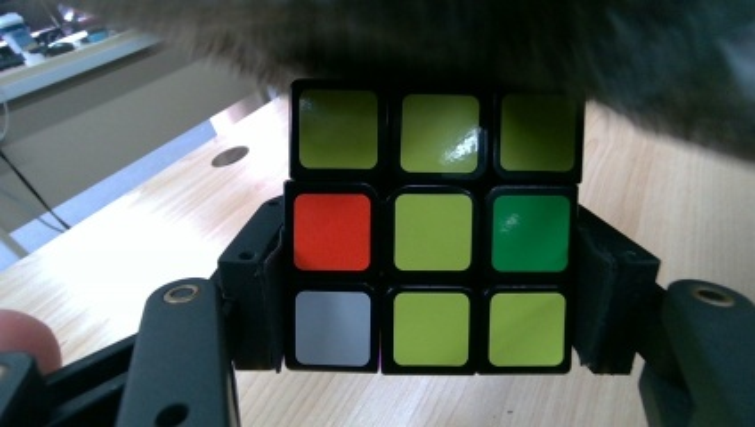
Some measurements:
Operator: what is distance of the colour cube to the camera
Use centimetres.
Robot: Approximately 7.9 centimetres
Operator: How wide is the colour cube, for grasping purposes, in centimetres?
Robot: Approximately 5.9 centimetres
